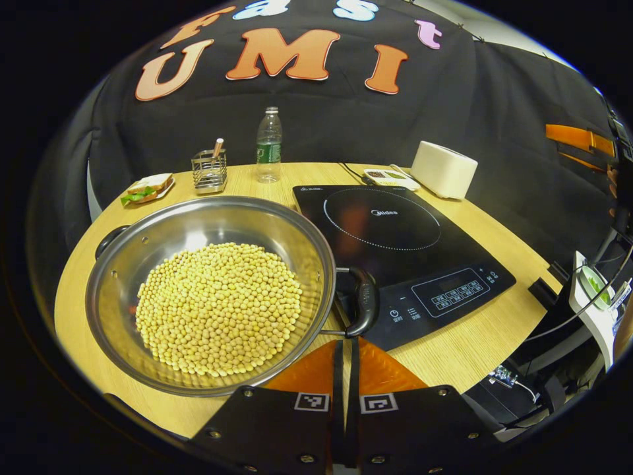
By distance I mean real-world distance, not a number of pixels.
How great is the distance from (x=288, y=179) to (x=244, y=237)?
1.080ft

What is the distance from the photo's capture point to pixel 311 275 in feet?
0.69

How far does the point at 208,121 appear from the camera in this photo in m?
0.58

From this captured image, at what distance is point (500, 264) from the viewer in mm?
239

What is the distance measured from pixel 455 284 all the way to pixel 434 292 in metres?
0.04

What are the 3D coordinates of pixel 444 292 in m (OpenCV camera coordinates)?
(0.140, 0.070, 0.195)

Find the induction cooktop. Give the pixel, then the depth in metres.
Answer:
(402,257), 0.240 metres

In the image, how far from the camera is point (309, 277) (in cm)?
21.6

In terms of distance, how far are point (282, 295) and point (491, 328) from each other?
0.962 feet

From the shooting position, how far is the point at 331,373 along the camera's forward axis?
90 millimetres

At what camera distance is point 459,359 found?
0.17 meters

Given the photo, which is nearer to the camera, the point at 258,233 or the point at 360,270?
the point at 360,270

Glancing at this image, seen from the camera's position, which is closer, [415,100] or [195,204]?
[195,204]

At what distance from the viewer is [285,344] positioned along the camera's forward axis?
171 millimetres

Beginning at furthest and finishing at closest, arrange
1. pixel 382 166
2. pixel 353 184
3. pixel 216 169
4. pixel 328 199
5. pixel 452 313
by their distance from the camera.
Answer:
1. pixel 382 166
2. pixel 353 184
3. pixel 216 169
4. pixel 328 199
5. pixel 452 313

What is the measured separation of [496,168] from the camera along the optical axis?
73.3 cm

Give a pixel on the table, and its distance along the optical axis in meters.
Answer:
(468,343), 0.182 meters

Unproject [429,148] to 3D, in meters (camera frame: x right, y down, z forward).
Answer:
(0.348, -0.328, 0.543)

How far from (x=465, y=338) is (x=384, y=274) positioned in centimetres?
15.5
